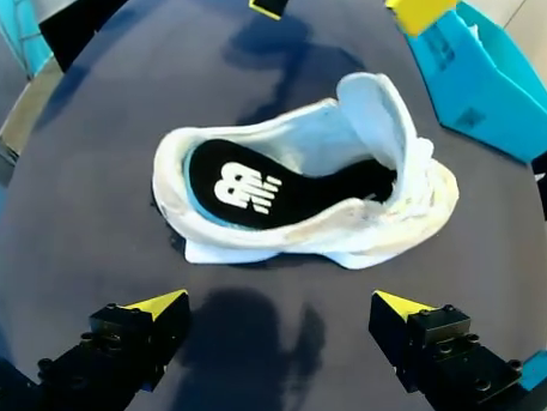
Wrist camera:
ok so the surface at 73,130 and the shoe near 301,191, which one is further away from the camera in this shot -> surface at 73,130
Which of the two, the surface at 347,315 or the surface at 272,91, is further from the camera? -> surface at 272,91
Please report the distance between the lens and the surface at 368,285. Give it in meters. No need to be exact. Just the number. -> 0.23
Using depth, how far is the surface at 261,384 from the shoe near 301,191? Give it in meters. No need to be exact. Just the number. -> 0.18
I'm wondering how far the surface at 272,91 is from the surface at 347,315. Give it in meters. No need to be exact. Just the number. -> 0.27
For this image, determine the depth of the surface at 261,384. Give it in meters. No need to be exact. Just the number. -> 0.19
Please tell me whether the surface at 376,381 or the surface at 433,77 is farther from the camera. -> surface at 433,77
